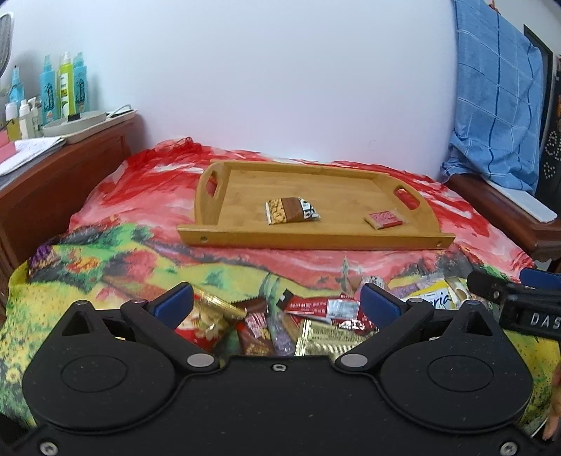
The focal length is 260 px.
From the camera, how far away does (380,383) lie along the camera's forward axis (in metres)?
0.050

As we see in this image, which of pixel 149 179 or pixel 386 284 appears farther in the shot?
pixel 149 179

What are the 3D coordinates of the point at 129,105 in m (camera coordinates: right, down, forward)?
(-0.423, -0.328, 0.603)

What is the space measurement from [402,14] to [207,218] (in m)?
0.747

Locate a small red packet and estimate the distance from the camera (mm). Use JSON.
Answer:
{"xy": [384, 218], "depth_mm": 372}

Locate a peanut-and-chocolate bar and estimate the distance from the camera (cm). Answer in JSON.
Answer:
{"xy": [292, 210], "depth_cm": 35.4}

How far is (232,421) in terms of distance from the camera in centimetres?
4.1

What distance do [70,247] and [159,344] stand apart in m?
0.333

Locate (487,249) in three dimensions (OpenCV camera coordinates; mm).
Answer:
(379, 51, 361)

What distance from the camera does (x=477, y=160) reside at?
0.600 meters

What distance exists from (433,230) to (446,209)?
0.201 m

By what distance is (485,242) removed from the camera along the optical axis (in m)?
0.385

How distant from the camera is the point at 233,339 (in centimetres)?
20.7

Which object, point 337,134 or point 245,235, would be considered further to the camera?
point 337,134

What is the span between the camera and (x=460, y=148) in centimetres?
61.5

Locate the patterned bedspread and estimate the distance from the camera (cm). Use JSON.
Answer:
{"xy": [116, 260], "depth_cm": 27.1}

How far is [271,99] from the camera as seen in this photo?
2.119 feet

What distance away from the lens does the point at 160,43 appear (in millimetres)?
538

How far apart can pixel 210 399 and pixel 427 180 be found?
2.587ft

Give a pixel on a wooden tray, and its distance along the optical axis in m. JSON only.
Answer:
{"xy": [316, 239], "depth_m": 0.305}

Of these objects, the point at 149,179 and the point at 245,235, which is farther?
the point at 149,179

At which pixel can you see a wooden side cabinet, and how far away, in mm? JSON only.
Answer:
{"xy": [70, 165], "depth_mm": 360}
